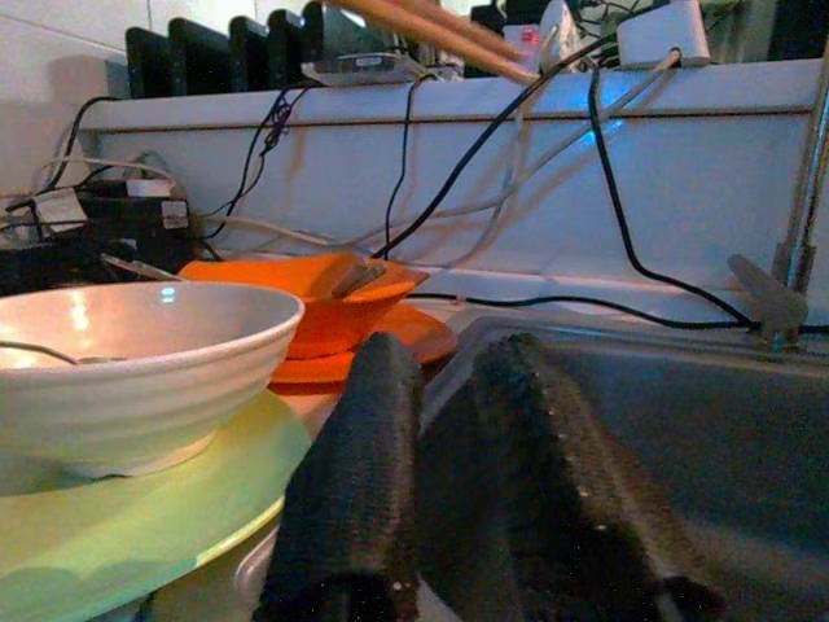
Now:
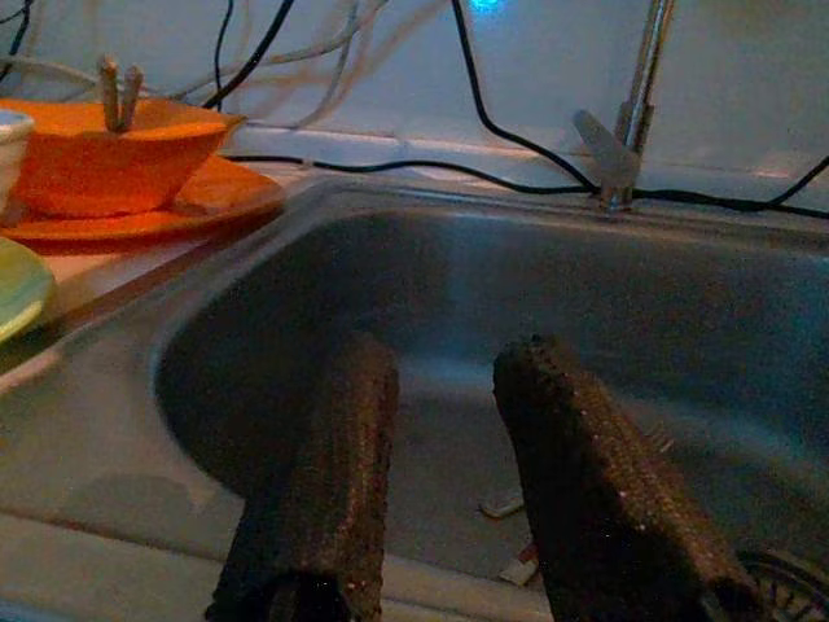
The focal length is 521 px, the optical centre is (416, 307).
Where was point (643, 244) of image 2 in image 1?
[818, 386]
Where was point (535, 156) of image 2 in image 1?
[684, 292]
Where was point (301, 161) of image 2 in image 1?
[454, 297]
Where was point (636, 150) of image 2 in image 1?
[799, 291]
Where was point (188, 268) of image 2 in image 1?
hidden
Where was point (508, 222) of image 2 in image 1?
[663, 360]
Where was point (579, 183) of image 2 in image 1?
[734, 318]
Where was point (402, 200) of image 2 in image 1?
[555, 337]
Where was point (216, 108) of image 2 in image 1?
[384, 254]
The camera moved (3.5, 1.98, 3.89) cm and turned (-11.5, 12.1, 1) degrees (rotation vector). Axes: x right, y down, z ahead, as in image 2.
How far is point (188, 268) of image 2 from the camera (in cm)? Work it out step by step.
Same point in image 1: hidden, so can't triangulate
Depth by eye ≈ 26.0 cm
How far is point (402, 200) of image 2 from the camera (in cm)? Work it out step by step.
Same point in image 1: (555, 337)
Lens distortion: small
With the camera's turn undone = (555, 337) rotated by (11.5, -12.1, -1) degrees = (442, 231)
Disparity in x = 442 − 402 = 40 px
Pixels from centre = 442 − 416 = 26 px
Depth = (focal length × move right − pixels from centre × move ahead) / disparity = (521 × 3.5 − 26 × 3.89) / 40 = (1823.5 − 101.14) / 40 = 1722.36 / 40 = 43.1 cm
